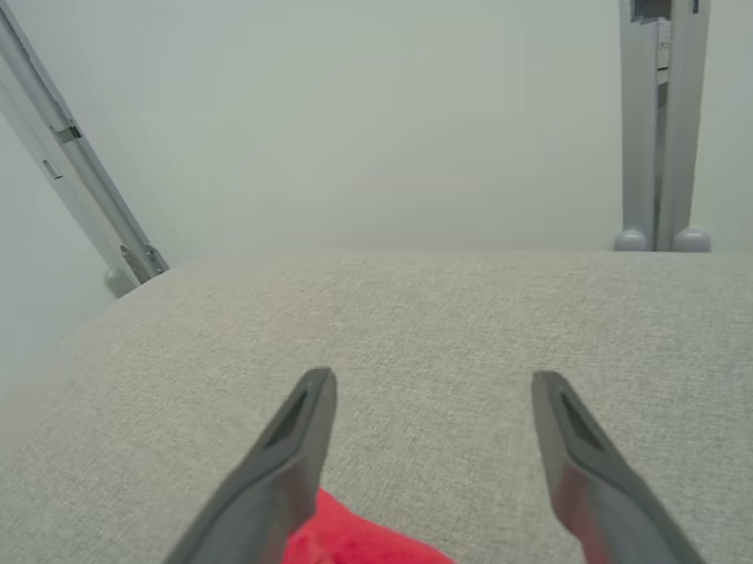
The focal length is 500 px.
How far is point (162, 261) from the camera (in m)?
1.063
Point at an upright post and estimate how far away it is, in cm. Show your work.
Location: (663, 114)
Opposite edges: (620, 117), (699, 117)
Span in pixels = 699 − 620 = 79 px
Actual span ≈ 7.9 cm
Distance from the camera = focal length × actual span ÷ span in pixels = 500 × 7.9 ÷ 79 = 50.0 cm
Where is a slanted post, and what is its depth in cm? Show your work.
Location: (63, 154)
Opposite edges: (22, 139), (68, 110)
Span in pixels = √((68 − 22)² + (139 − 110)²) = 54 px
Actual span ≈ 9.3 cm
Distance from the camera = focal length × actual span ÷ span in pixels = 500 × 9.3 ÷ 54 = 86.1 cm
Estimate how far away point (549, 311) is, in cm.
30.4
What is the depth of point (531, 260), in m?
0.378
